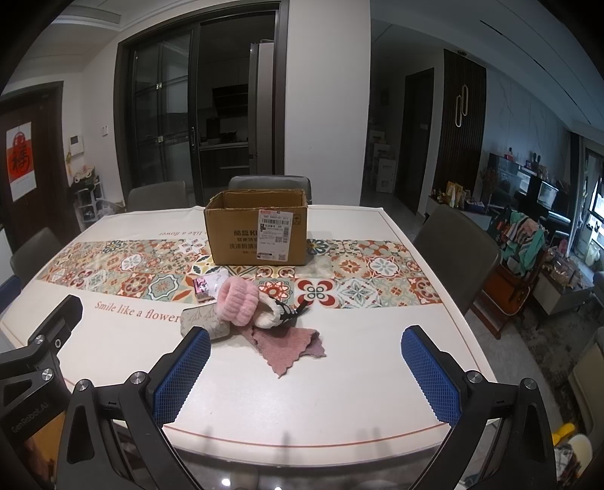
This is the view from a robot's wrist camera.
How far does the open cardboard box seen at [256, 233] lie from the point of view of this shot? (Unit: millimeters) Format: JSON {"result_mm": 517}
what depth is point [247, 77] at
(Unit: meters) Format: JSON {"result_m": 2.745}
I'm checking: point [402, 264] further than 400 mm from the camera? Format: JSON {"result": true}
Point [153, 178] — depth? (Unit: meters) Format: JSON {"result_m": 1.730}
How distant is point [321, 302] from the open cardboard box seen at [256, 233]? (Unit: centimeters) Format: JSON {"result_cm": 20.9}
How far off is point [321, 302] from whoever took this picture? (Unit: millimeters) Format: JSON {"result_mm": 468}
